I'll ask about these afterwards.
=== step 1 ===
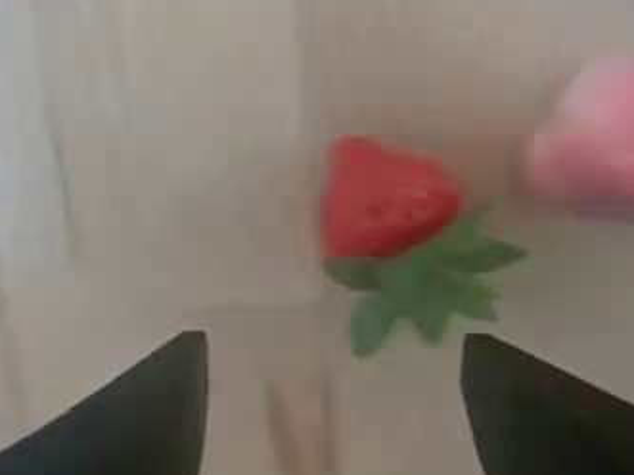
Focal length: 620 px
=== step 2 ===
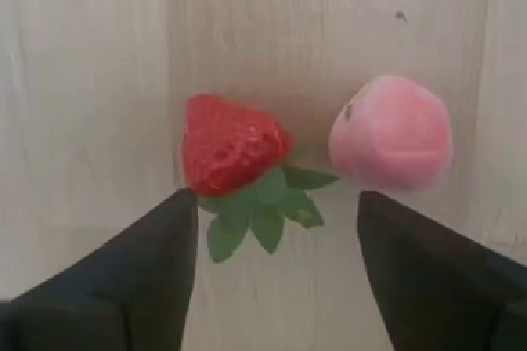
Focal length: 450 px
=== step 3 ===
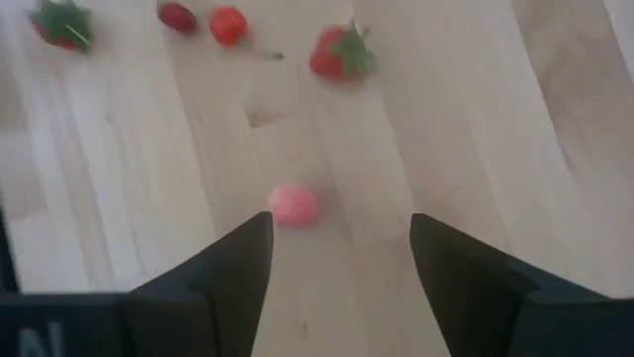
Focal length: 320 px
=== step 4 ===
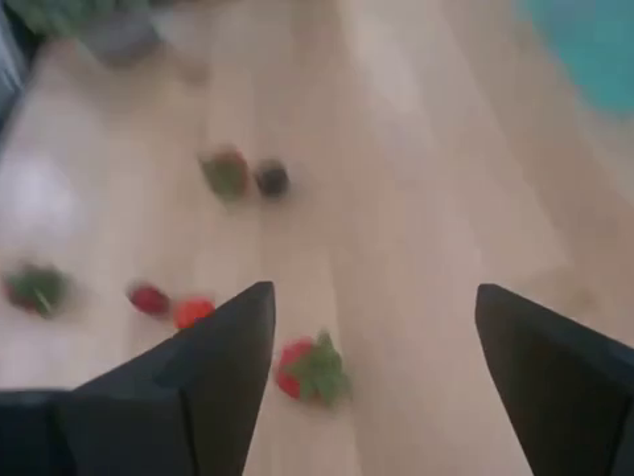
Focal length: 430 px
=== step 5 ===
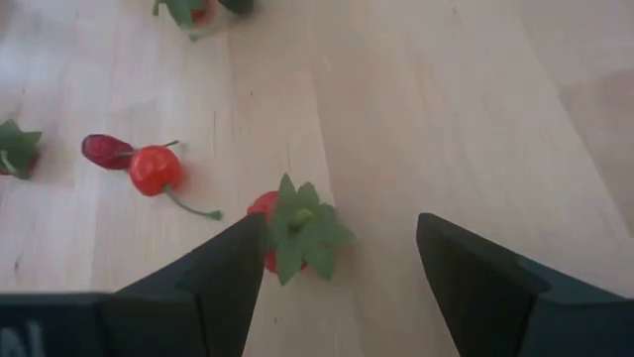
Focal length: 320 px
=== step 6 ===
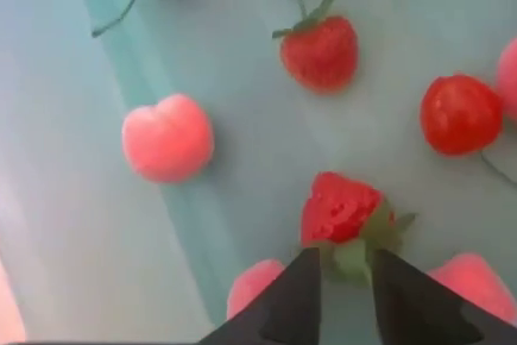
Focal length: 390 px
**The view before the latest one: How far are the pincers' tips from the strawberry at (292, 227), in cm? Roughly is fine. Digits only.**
2

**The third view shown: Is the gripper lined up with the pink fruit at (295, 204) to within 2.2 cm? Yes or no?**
No.

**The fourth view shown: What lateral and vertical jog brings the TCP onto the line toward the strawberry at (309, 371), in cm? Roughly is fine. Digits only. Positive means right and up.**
-3, -8

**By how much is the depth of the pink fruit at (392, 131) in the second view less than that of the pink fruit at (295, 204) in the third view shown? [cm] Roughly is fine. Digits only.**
9

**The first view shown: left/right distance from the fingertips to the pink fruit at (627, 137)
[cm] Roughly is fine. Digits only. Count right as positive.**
5

